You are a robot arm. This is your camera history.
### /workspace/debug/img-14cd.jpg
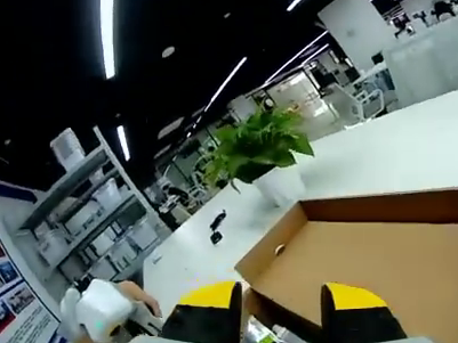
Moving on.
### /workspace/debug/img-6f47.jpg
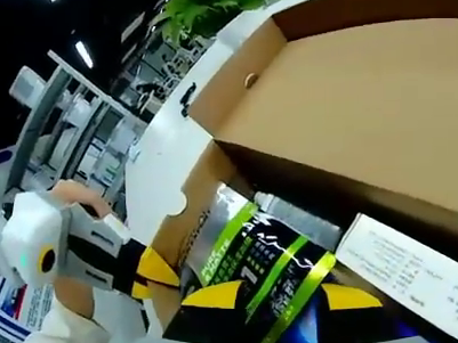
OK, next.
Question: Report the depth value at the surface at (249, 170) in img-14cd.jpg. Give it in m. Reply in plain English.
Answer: 0.73 m or so.

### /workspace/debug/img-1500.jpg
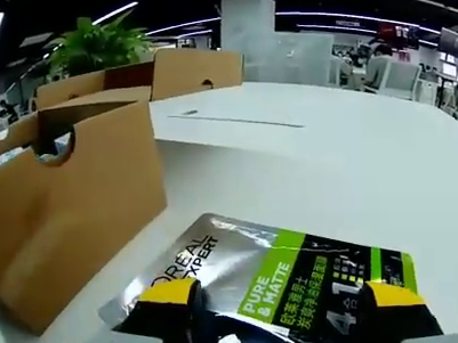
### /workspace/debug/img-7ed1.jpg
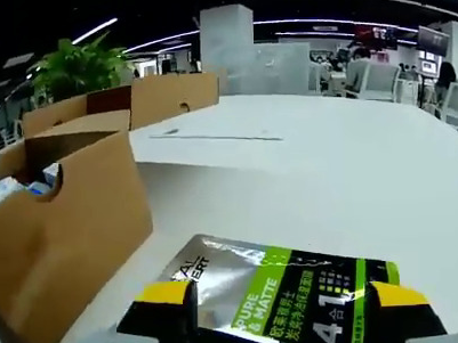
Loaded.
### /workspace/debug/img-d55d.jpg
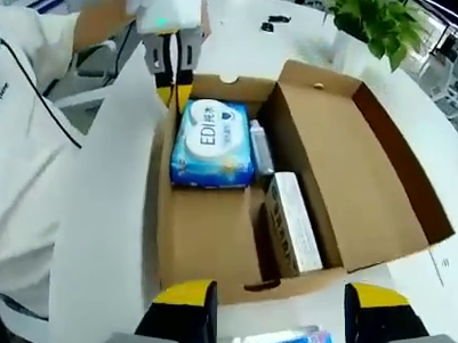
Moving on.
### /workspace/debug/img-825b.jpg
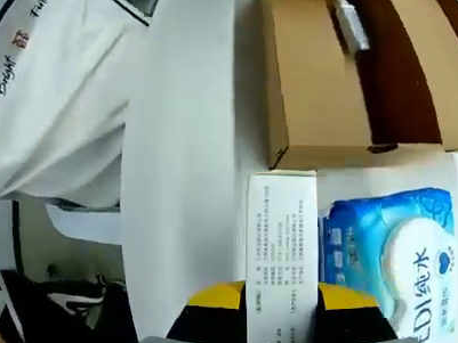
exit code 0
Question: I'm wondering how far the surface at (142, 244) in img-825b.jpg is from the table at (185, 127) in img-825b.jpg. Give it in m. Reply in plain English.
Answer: Somewhere around 0.13 m.

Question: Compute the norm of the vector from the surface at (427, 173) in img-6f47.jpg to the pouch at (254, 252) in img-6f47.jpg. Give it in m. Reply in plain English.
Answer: approx 0.11 m

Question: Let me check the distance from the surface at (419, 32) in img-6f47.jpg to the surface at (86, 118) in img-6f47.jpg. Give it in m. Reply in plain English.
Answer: My estimate is 2.44 m.

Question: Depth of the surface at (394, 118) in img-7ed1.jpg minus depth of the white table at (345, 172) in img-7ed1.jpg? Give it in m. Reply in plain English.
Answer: Around 0.24 m deeper.

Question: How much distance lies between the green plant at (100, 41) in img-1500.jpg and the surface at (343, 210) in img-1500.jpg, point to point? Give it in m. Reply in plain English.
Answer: Approximately 0.81 m.

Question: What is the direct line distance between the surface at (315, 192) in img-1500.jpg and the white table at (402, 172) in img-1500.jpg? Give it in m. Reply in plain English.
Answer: ~0.12 m

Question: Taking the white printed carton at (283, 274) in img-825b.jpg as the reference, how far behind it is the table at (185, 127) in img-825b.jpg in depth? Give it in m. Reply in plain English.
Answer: 0.17 m behind.

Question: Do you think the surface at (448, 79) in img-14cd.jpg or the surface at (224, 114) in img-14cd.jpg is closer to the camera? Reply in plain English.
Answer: The surface at (448, 79) in img-14cd.jpg sits closer.

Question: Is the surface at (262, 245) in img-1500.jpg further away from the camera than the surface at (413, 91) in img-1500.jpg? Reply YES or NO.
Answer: NO

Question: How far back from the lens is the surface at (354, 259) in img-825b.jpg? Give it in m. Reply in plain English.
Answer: Its depth is about 0.14 m.

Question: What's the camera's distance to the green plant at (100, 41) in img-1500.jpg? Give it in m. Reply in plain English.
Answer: It's 0.61 m away.

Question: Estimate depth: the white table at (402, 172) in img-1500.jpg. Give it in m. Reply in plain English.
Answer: Estimated at 0.22 m.

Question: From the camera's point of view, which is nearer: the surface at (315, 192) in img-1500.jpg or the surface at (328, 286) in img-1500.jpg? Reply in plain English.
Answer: Looks like the surface at (328, 286) in img-1500.jpg.

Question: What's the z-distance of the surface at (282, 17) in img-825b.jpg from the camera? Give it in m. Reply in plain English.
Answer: That's 0.28 m.

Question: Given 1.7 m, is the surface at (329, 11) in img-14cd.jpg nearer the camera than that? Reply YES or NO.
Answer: NO

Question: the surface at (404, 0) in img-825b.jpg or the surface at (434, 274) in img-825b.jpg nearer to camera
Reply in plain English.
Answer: the surface at (434, 274) in img-825b.jpg

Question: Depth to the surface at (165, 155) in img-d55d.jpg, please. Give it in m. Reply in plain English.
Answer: 0.26 m.

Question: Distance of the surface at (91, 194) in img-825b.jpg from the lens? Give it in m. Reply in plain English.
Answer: Around 0.34 m.

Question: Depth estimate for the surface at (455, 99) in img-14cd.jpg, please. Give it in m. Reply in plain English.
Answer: It's about 0.47 m away.

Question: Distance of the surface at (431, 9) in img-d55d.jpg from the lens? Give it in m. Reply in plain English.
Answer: Somewhere near 2.73 m.

